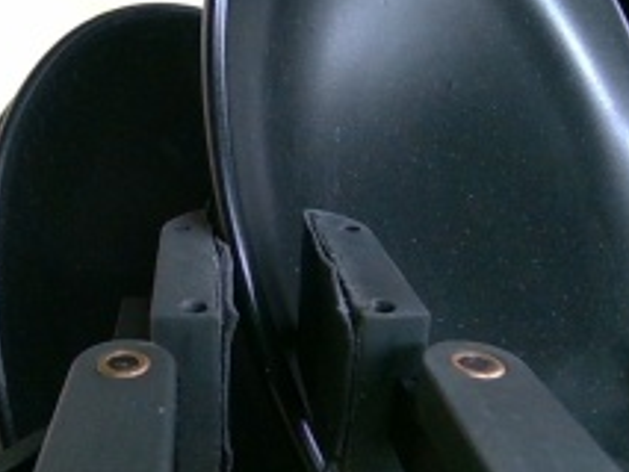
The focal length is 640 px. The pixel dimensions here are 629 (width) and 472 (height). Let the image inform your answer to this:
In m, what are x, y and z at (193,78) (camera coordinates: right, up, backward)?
(-0.035, 0.046, -0.183)

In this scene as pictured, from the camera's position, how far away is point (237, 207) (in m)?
0.097

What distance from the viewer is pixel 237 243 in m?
0.096

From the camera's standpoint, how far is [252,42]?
5.20 inches

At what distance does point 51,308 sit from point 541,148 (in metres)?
0.172

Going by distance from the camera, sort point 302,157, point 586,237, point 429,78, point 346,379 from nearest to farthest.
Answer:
point 346,379
point 302,157
point 429,78
point 586,237

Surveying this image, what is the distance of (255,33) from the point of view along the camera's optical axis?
0.134 meters

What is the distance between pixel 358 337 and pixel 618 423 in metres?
0.162

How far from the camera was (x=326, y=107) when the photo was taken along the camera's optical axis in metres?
0.165

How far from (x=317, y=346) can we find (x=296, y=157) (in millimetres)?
65

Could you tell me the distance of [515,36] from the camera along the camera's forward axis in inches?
9.00

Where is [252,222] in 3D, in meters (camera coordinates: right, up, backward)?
(-0.010, 0.002, -0.102)

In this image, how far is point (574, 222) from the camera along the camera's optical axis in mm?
228

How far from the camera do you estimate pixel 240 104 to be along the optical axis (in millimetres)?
115

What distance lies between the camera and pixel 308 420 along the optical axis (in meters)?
0.092

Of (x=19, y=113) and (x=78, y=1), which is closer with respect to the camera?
(x=19, y=113)

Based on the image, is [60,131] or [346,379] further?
[60,131]

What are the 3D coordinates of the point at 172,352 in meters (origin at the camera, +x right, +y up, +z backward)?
(-0.017, -0.014, -0.075)

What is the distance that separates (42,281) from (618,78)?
217 mm

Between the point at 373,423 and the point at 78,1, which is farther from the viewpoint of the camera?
the point at 78,1

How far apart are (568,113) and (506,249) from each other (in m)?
0.063

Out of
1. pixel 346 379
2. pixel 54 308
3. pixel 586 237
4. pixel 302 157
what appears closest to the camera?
pixel 346 379

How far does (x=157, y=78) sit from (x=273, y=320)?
99 mm
